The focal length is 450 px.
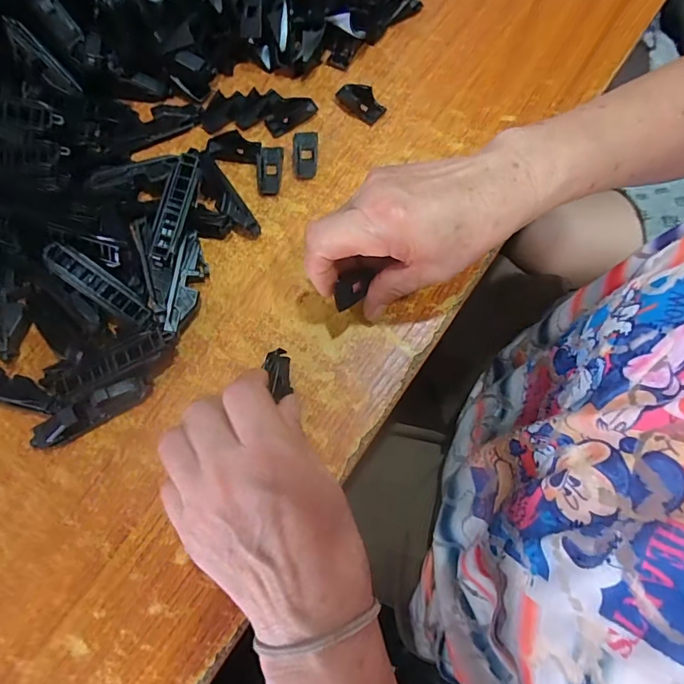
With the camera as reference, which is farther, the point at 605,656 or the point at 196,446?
the point at 196,446

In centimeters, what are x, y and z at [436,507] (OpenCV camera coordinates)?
(8.5, 15.0, 41.0)

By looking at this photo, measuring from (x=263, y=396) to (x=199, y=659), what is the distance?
15.6 centimetres

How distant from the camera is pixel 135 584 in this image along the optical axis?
0.881 feet

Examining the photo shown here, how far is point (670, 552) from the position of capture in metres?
0.167

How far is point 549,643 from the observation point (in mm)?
202

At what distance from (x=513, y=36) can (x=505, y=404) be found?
0.310 meters

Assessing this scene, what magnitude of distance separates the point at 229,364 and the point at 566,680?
242mm

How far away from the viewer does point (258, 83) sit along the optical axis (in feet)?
1.252

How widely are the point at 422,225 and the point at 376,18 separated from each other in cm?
25.0

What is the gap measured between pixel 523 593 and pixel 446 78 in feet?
1.216

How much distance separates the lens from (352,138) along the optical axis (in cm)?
35.6

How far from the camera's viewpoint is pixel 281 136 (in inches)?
14.16

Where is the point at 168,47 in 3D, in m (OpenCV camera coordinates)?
(-0.136, -0.231, 0.355)

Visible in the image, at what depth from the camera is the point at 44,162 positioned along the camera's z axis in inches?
13.02

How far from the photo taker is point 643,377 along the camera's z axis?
208mm

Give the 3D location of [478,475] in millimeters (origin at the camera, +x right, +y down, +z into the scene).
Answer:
(101, 98, 333)

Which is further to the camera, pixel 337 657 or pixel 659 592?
pixel 337 657

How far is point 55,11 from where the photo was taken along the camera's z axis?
1.112 ft

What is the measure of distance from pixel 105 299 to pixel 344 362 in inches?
6.50

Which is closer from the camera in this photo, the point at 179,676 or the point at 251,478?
the point at 251,478

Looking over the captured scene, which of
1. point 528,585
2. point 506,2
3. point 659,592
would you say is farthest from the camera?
point 506,2

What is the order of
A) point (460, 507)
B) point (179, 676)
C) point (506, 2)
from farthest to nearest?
point (506, 2) → point (460, 507) → point (179, 676)
